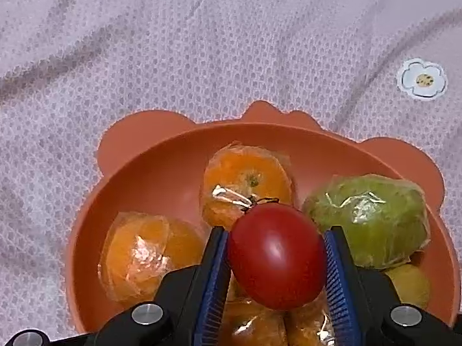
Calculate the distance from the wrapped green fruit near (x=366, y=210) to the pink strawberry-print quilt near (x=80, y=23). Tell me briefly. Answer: They're about 18.4 cm apart.
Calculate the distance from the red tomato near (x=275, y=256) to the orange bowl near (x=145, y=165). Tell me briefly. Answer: They're about 8.3 cm apart.
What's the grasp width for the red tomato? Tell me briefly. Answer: It's about 2.7 cm across.
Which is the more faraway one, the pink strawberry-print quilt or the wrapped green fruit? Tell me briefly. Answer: The pink strawberry-print quilt is further away.
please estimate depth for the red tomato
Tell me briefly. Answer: Around 10.4 cm.
